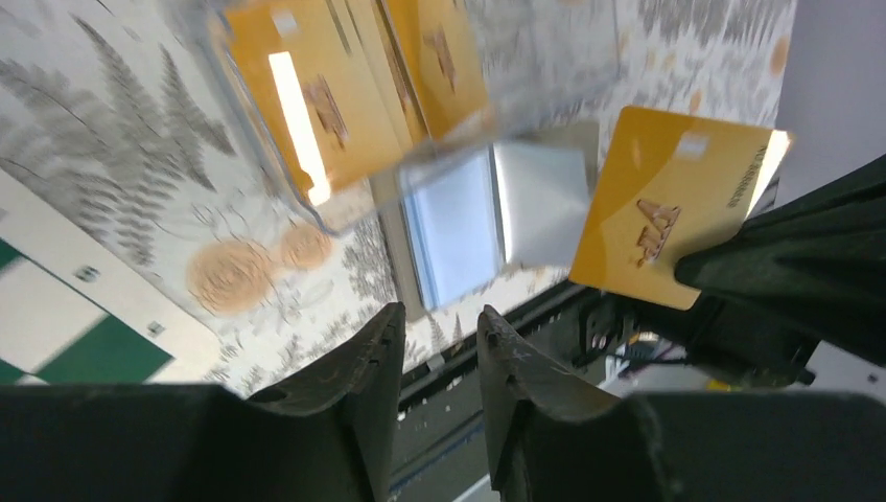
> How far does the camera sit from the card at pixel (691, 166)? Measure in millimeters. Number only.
162
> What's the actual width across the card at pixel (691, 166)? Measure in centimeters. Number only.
5.4
